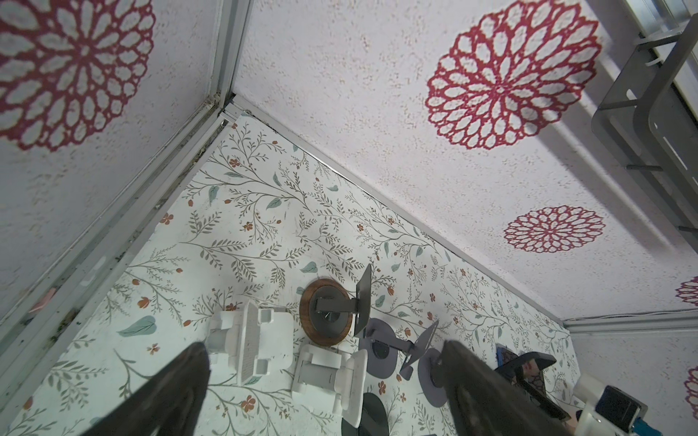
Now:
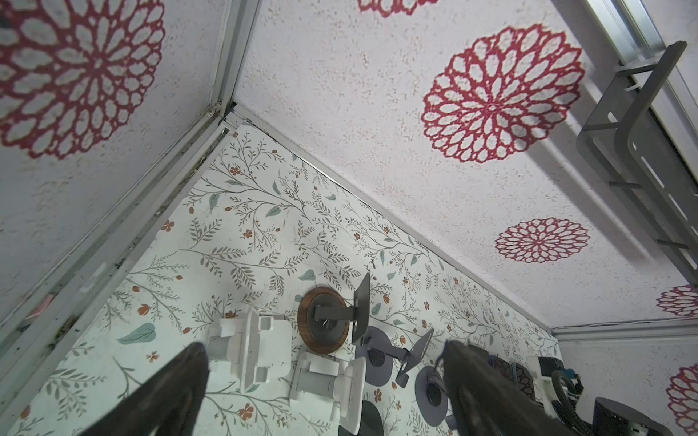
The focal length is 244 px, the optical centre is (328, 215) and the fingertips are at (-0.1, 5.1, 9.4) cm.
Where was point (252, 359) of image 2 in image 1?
[251, 351]
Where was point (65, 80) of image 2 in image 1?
[51, 68]
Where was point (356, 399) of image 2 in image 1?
[357, 392]
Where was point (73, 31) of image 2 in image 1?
[54, 15]
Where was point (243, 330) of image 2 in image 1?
[241, 323]
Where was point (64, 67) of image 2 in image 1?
[48, 54]
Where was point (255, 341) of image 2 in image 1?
[254, 334]
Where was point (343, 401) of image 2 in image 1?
[344, 393]
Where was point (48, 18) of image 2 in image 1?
[26, 1]
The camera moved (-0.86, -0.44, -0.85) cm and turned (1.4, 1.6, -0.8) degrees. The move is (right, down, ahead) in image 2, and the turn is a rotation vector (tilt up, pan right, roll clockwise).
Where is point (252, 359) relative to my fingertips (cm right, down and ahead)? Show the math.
Same point in image 1: (251, 351)
Lens distortion: small
With the camera's turn undone = (251, 351) rotated by (-1.4, -1.6, 0.8) degrees = (240, 359)
Disparity in x = 240 - 252 = -12 px
Pixels from centre = 240 - 328 = -88 px
Depth = (focal length × move right - pixels from centre × move ahead) / disparity = (244 × (-0.86) - (-88) × (-0.85)) / (-12) = (-209.84 - 74.8) / (-12) = -284.64 / (-12) = 23.7 cm
Right of the camera ≈ -7.4 cm
Down from the camera ≈ 13.0 cm
Offset = (right, down, depth) - fingertips = (-7.4, 13.0, 23.7) - (-0.1, 5.1, 9.4) = (-7.3, 7.9, 14.3) cm
Between the fingers? no
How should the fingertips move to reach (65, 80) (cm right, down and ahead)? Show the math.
Same point in image 1: (51, 68)
Lens distortion: small
With the camera's turn undone = (51, 68) rotated by (-1.4, -1.6, 0.8) degrees = (41, 67)
Disparity in x = 41 - 65 = -24 px
Pixels from centre = 41 - 328 = -287 px
Depth = (focal length × move right - pixels from centre × move ahead) / disparity = (244 × (-0.86) - (-287) × (-0.85)) / (-24) = (-209.84 - 243.95) / (-24) = -453.79 / (-24) = 18.9 cm
Right of the camera ≈ -20.4 cm
Down from the camera ≈ -9.9 cm
Offset = (right, down, depth) - fingertips = (-20.4, -9.9, 18.9) - (-0.1, 5.1, 9.4) = (-20.3, -15.0, 9.5) cm
Between the fingers? no
